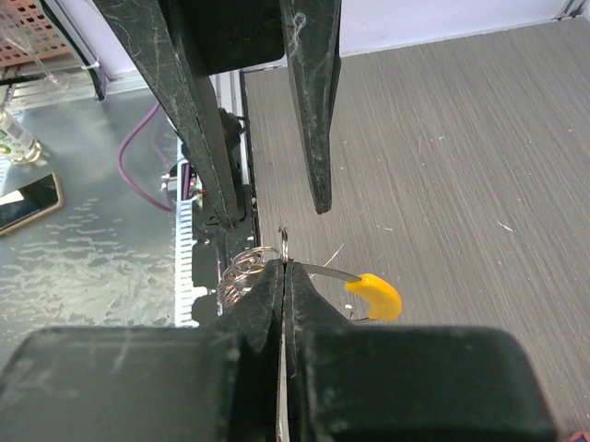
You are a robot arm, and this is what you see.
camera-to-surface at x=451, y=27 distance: 77.0 cm
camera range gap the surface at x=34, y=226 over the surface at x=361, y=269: 9.0 cm
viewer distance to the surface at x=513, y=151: 60.1 cm
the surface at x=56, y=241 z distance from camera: 60.7 cm
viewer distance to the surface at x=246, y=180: 62.3 cm
